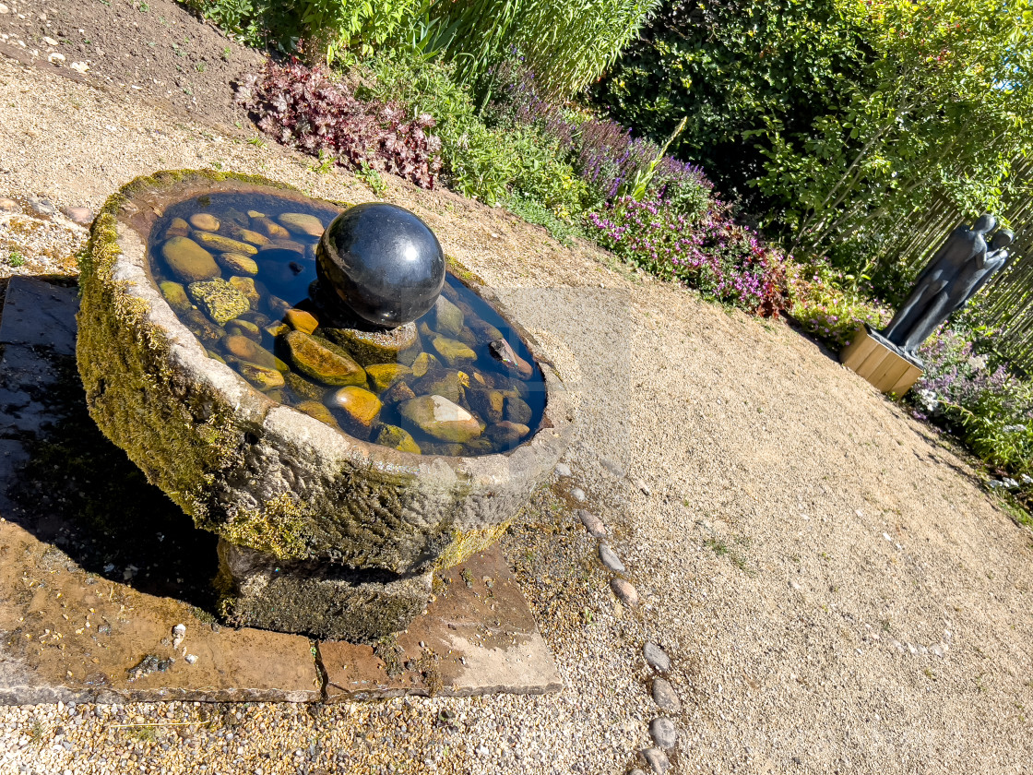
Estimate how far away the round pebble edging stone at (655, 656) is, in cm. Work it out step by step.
Edge pixels: (643, 646), (668, 669)
True size: about 16.9 cm
Apparent size = sqrt((668 - 643)^2 + (669 - 646)^2) = 34 px
Focal length: about 660 px
Distance = focal length * true size / apparent size = 660 * 16.9 / 34 = 328.1 cm
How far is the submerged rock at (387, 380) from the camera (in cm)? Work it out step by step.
Edge pixels: (369, 377), (414, 377)
True size: about 17.9 cm
Apparent size = 414 - 369 = 45 px
Distance = focal length * true size / apparent size = 660 * 17.9 / 45 = 262.5 cm
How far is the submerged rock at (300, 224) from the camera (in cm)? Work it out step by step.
Edge pixels: (277, 219), (324, 228)
True size: about 22.8 cm
Apparent size = sqrt((324 - 277)^2 + (228 - 219)^2) = 48 px
Distance = focal length * true size / apparent size = 660 * 22.8 / 48 = 313.5 cm
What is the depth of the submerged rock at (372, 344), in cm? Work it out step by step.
Edge pixels: (326, 336), (417, 330)
True size: about 36.9 cm
Apparent size = sqrt((417 - 326)^2 + (336 - 330)^2) = 91 px
Distance = focal length * true size / apparent size = 660 * 36.9 / 91 = 267.6 cm
